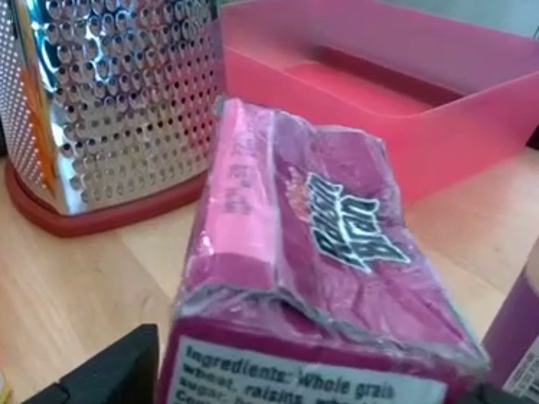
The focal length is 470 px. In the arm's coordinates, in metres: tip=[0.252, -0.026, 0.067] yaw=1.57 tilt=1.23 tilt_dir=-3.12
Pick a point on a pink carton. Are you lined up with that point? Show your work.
Pink carton: at (319, 312)
Going straight down, the gripper lands at: (248, 342)
Error right in the image ≈ 0.009 m
Error up in the image ≈ -0.027 m (measured in the arm's xy plane; from this camera angle, the point appears above the landing spot)
Image right, in the arm's axes = (cos(yaw), sin(yaw)) = (cos(1.57), sin(1.57)) = (0.001, 1.000)
Image up, in the arm's axes = (-sin(yaw), cos(yaw)) = (-1.000, 0.001)
Move = error right × image right + error up × image up = 0.009 × (0.001, 1.000) + (-0.027) × (-1.000, 0.001) = (0.027, 0.009) m
Target = tip + move = (0.252, -0.026) + (0.027, 0.009) = (0.279, -0.017) m
Distance to move = √(0.027² + 0.009²) = 0.028 m
Lined up (within 0.02 m)? 0.028 ≥ 0.02, so no
